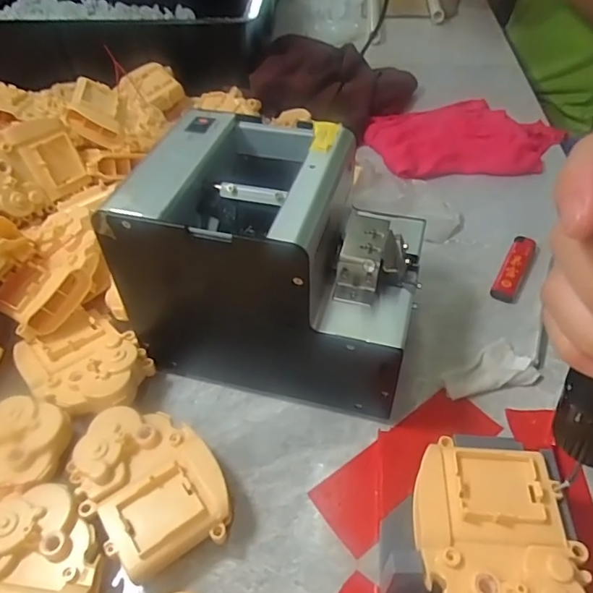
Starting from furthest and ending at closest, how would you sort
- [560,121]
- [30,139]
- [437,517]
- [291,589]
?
[560,121] > [30,139] > [291,589] > [437,517]

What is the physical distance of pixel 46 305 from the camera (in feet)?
1.200

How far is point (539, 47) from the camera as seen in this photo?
2.742ft

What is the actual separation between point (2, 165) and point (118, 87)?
0.213 m

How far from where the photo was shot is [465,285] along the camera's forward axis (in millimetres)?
436

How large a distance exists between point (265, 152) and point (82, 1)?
0.775 m

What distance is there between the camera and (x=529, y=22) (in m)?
0.818

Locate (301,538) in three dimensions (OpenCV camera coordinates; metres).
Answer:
(0.003, 0.141, 0.296)

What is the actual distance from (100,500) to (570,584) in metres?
0.239

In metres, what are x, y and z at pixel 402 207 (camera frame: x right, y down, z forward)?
(0.100, -0.083, 0.476)

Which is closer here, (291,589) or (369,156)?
(291,589)

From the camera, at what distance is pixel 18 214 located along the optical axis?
1.415 feet

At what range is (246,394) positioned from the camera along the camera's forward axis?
14.36 inches

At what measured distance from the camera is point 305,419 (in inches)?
13.76

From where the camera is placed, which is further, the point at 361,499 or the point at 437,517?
the point at 361,499

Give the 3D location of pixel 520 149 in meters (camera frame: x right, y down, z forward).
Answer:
(0.247, -0.163, 0.559)

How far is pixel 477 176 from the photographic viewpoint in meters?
0.544

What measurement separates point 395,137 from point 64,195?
0.354 metres

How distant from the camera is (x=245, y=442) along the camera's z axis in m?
0.340

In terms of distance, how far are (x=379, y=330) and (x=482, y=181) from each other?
31.7cm

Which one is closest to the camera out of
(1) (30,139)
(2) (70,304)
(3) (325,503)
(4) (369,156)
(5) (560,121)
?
(3) (325,503)

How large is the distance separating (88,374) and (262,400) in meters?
0.119

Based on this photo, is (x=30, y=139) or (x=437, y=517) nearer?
(x=437, y=517)
